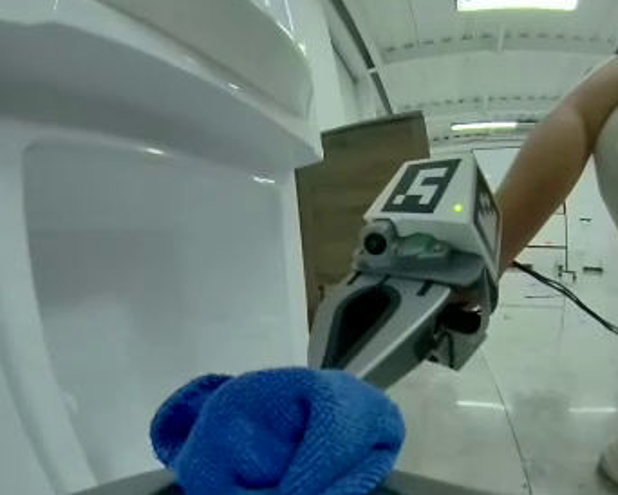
### closer one? the surface at 472,271 / the surface at 223,461
The surface at 223,461

### From the camera's point of view, which is nearer: the surface at 474,362 or the blue cloth seen at 288,452?
The blue cloth seen at 288,452

### Which one's further back, the surface at 205,107 or the surface at 402,396?
The surface at 402,396

### The surface at 170,486 — depth?
5.5 cm

### If I'm looking through this camera, how far away is the surface at 239,84?
17.8 cm

